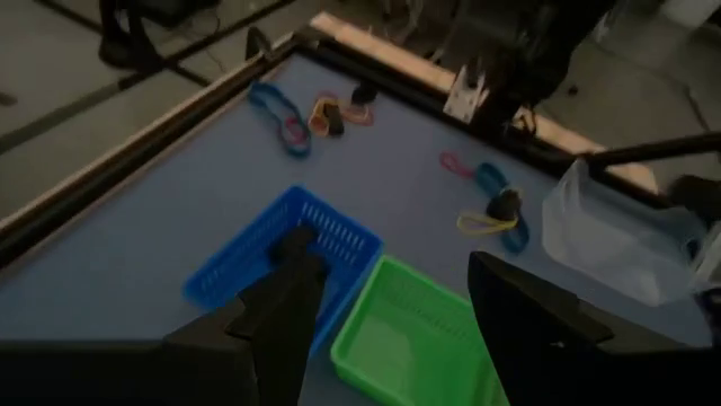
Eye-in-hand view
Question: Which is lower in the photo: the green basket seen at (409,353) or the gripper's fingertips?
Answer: The green basket seen at (409,353) is lower in the photo.

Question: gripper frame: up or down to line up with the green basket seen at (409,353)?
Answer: Go down.

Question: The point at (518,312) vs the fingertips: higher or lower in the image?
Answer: In the image, the point at (518,312) appears lower than the fingertips.

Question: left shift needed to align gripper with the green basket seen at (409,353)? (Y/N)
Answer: N.

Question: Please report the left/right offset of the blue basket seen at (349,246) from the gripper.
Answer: Approximately 25 millimeters to the left.

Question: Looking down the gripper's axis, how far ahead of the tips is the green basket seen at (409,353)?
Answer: About 187 millimeters along the axis.

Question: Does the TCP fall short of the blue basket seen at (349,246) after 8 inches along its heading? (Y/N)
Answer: Y.

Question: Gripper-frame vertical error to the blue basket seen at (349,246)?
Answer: Shift 114 millimeters down.

